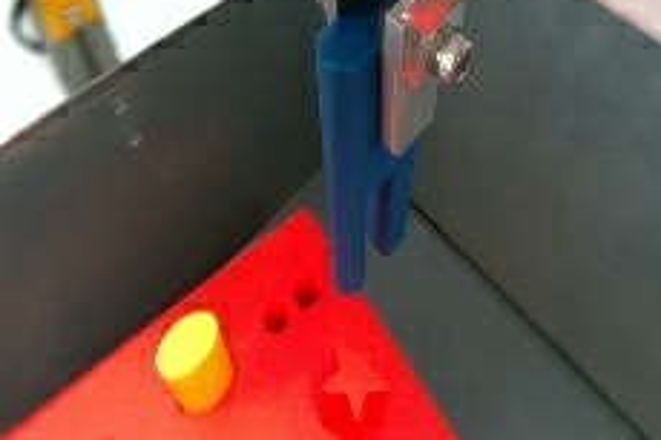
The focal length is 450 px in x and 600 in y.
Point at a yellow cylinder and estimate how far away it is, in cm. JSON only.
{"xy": [193, 360], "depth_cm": 24.1}
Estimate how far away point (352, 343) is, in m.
0.303
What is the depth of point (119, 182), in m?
0.296
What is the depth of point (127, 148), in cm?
29.3
